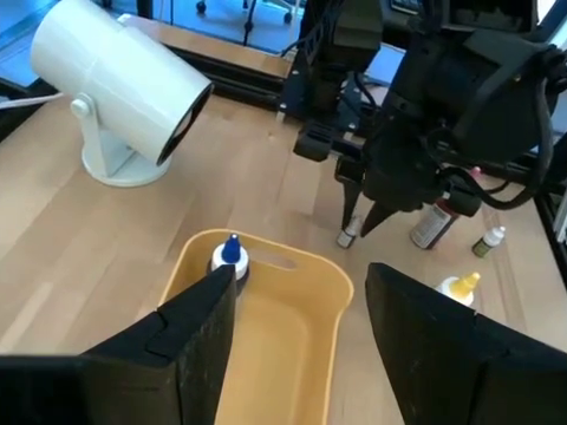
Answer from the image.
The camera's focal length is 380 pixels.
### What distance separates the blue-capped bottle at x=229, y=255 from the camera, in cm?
28.5 cm

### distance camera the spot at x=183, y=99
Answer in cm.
35.7 cm

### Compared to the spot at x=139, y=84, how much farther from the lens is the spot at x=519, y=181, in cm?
26.8 cm

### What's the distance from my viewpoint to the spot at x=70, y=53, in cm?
33.5 cm

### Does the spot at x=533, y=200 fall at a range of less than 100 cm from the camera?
Yes

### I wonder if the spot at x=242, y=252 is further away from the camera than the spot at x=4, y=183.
No

